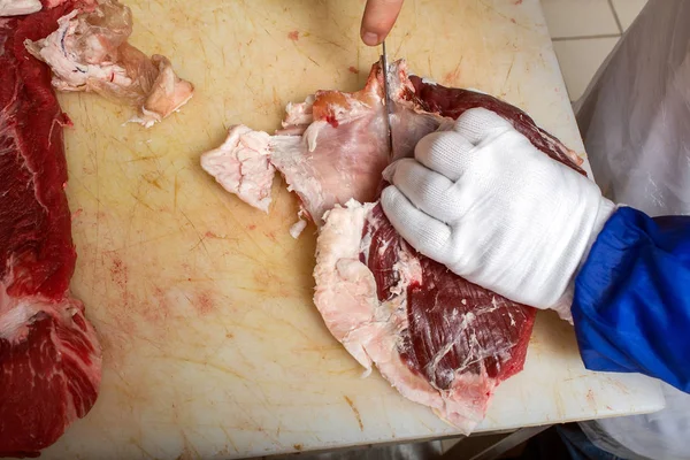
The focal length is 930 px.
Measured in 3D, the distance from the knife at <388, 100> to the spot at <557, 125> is fourteen centimetres.
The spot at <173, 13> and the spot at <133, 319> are twenty-five centimetres apart.
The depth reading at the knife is sixty-six centimetres.
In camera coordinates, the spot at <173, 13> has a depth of seventy-two centimetres.
